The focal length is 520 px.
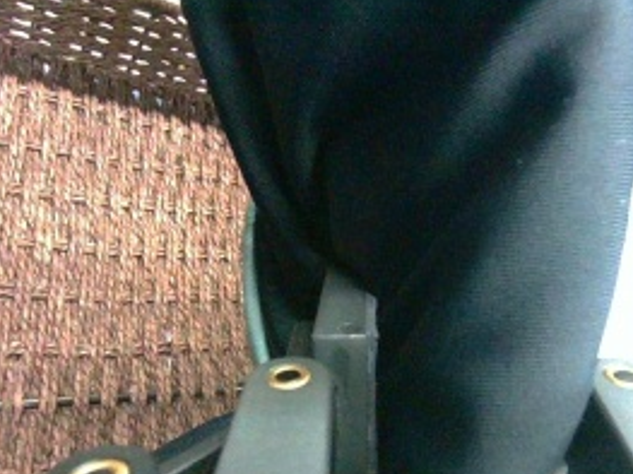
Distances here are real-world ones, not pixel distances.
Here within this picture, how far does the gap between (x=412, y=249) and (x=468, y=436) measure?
0.090 feet

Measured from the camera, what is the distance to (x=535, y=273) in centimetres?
6.1

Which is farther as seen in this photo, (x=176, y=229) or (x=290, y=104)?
(x=176, y=229)

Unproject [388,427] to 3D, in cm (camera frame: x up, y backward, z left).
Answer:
(-2.9, -7.9, -1.1)

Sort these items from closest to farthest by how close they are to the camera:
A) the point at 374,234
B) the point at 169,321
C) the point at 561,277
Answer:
the point at 561,277 < the point at 374,234 < the point at 169,321

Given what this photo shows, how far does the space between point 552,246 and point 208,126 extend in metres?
0.31

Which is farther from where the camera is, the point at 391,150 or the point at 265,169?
the point at 265,169

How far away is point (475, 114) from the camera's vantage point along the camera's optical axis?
0.06m

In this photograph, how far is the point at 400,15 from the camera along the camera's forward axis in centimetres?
6.8

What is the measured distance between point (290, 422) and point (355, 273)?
1.31 inches

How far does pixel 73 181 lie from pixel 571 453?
272mm

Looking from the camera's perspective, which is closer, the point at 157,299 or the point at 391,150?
the point at 391,150

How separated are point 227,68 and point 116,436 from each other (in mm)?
206

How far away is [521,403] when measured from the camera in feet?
0.21

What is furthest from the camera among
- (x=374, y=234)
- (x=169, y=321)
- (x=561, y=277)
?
(x=169, y=321)

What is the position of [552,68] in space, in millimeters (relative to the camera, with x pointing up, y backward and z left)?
(20, -59, -27)

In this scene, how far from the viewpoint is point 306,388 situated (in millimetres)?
71

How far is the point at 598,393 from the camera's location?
2.59 inches

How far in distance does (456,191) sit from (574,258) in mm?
17

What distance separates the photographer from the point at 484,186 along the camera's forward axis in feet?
0.21

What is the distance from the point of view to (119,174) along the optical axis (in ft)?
0.98

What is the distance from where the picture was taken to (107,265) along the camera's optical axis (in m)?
0.27

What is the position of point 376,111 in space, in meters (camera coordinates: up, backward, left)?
(0.018, -0.076, -0.009)
